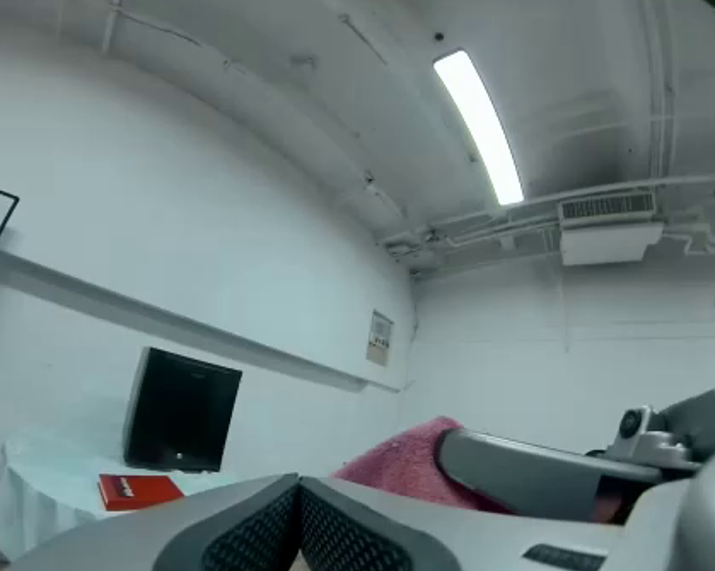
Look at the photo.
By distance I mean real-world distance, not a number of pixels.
The direct distance between the point at (367, 430) and the point at (181, 430) works out to 2.18 metres.
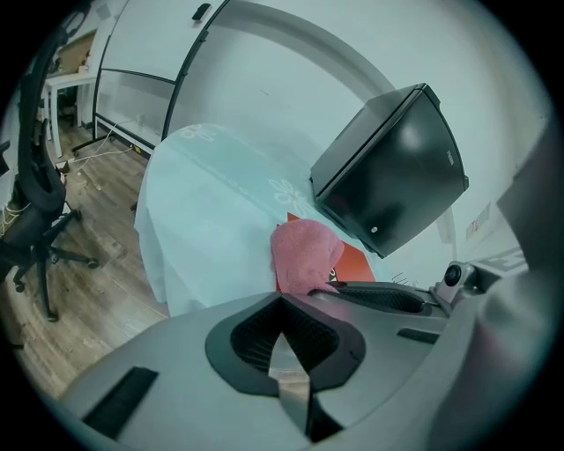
The direct distance between the point at (283, 159) and the point at (213, 275) works out to 0.56 metres.
